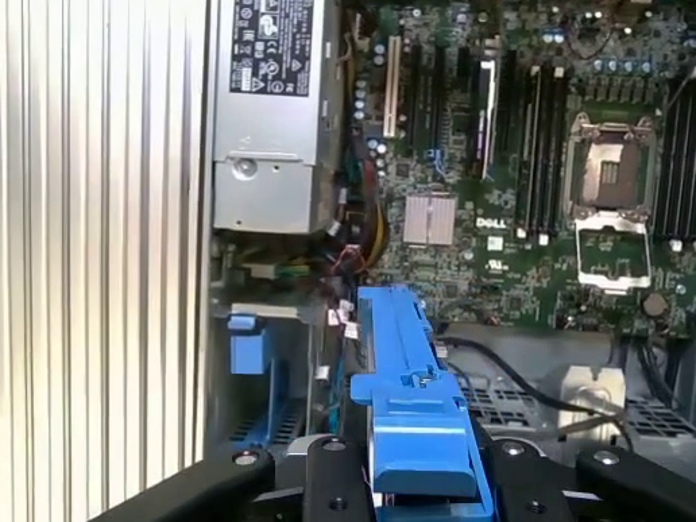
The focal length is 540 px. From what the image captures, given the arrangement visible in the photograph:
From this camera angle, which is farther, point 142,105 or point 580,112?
point 142,105

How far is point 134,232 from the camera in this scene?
529 millimetres

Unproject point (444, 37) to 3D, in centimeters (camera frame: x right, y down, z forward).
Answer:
(8.5, -19.8, 46.6)

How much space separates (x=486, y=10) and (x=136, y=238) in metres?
0.391

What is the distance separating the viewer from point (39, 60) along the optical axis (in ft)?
1.700

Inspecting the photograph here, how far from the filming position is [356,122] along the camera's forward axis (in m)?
0.477

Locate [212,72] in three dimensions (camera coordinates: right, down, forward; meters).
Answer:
(-0.085, -0.119, 0.335)

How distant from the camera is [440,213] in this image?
1.563 feet

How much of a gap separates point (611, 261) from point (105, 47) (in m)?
0.515

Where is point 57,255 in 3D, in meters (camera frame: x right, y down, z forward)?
(-0.291, -0.005, 0.539)

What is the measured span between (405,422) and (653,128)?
452 millimetres

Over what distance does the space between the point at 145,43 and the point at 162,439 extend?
392 millimetres

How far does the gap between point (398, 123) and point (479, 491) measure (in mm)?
403

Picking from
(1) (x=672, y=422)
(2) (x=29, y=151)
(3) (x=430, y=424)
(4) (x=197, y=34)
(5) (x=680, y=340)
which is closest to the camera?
(3) (x=430, y=424)

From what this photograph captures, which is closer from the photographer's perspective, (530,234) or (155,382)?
(530,234)

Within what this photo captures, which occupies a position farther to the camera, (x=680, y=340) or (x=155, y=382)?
(x=155, y=382)

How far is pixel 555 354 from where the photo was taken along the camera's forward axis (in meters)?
0.500

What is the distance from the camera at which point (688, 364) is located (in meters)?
0.485

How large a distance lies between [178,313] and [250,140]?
0.842 feet

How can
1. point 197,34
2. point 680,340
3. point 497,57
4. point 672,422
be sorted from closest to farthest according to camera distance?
point 197,34 → point 497,57 → point 672,422 → point 680,340

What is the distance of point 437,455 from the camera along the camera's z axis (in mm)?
111

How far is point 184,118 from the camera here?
0.515 meters

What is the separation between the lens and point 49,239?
21.18 inches
